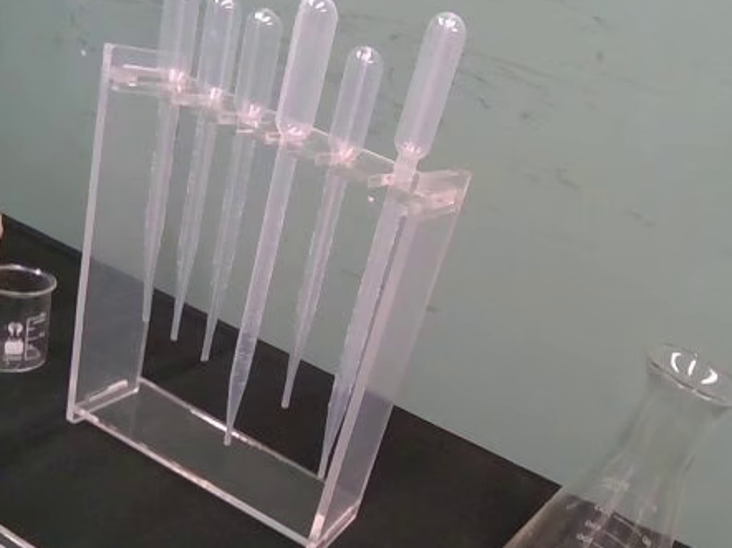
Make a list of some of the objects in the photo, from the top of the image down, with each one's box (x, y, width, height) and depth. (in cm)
plastic transfer pipette: [200, 8, 82, 353]; 24.8 cm
plastic transfer pipette: [318, 13, 147, 464]; 23.2 cm
plastic transfer pipette: [282, 46, 101, 361]; 23.6 cm

